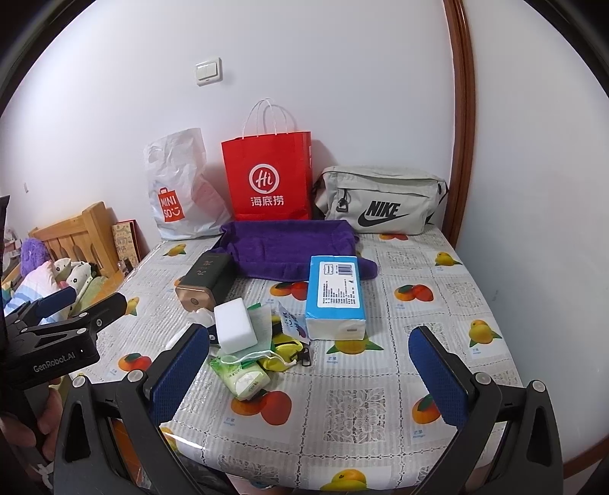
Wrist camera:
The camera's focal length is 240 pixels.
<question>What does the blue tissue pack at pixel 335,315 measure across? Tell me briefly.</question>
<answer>Somewhere near 8.6 cm.</answer>
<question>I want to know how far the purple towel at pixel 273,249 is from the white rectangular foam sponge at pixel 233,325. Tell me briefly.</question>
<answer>Straight line: 30.2 cm.</answer>
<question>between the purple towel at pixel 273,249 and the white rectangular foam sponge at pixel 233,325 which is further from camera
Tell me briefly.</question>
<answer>The more distant is the purple towel.</answer>
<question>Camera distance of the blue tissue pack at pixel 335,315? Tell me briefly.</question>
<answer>That's 32.9 cm.</answer>
